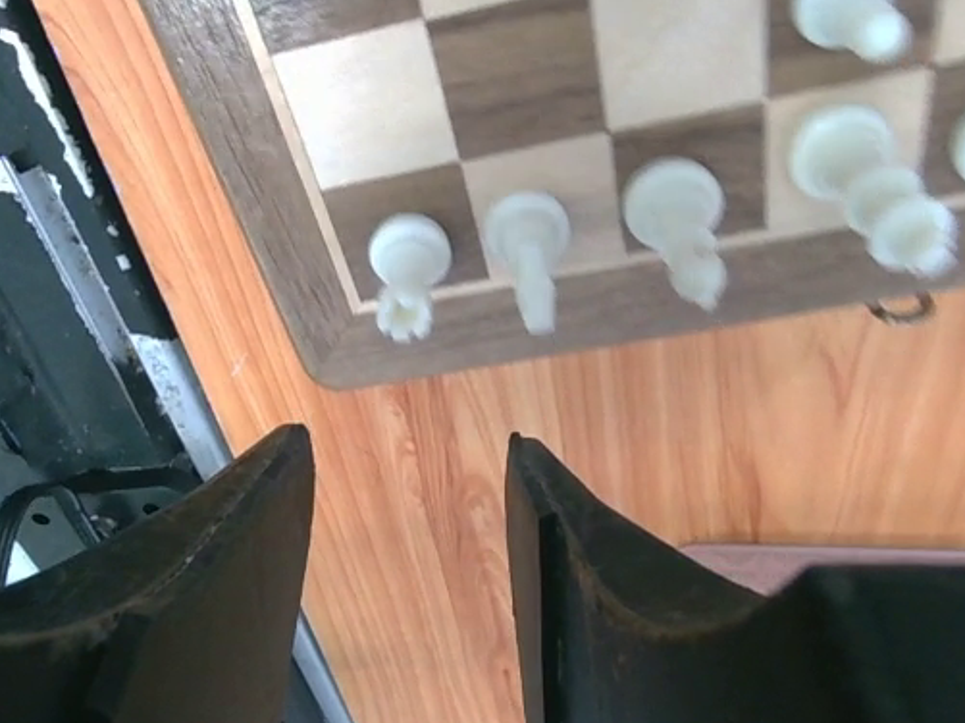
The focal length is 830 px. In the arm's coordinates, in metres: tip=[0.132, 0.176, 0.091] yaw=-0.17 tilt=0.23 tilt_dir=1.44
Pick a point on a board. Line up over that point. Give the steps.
Board: pixel (443, 51)
Spot straight below the gripper: (414, 315)
Gap right in the picture ~ 0.007 m
Gap up in the picture ~ 0.055 m
Picture right, in the arm's axes = (cos(yaw), sin(yaw)) = (cos(-0.17), sin(-0.17)) = (0.986, -0.169)
Picture up, in the arm's axes = (-sin(yaw), cos(yaw)) = (0.169, 0.986)
Move = gap right * picture right + gap up * picture up = 0.007 * (0.986, -0.169) + 0.055 * (0.169, 0.986) = (0.016, 0.053) m
New position = tip + move = (0.132, 0.176) + (0.016, 0.053) = (0.148, 0.229) m
Distance to move = sqrt(0.016**2 + 0.053**2) = 0.055 m
Lined up before the move (within 0.02 m)? 0.055 >= 0.02, so no
